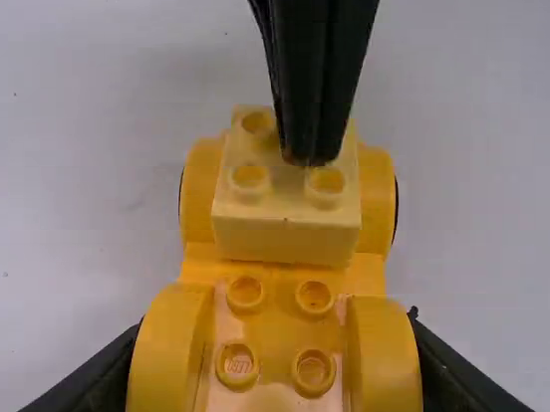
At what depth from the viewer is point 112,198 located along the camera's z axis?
136 mm

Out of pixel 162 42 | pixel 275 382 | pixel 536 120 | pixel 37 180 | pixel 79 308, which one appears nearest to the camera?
pixel 275 382

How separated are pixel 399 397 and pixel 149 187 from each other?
105mm

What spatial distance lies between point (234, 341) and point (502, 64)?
18.5cm

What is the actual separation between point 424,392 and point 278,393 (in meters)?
0.029

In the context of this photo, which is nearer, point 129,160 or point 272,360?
point 272,360

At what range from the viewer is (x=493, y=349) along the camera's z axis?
10.8 centimetres

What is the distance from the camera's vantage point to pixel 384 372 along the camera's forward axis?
0.073m

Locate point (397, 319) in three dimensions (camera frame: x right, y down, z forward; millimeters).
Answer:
(25, 24, 81)

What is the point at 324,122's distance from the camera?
73 mm

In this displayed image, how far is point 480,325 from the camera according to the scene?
11.2 centimetres

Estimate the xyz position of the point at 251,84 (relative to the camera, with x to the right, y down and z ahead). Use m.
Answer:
(-0.011, -0.055, 0.174)

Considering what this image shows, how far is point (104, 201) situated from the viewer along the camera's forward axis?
0.135 meters

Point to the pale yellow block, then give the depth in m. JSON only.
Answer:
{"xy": [285, 237], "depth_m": 0.088}

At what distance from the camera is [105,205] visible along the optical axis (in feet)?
0.440

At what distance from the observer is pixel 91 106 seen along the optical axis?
0.537 feet

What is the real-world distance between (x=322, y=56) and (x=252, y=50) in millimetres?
133

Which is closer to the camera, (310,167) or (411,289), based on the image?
(310,167)
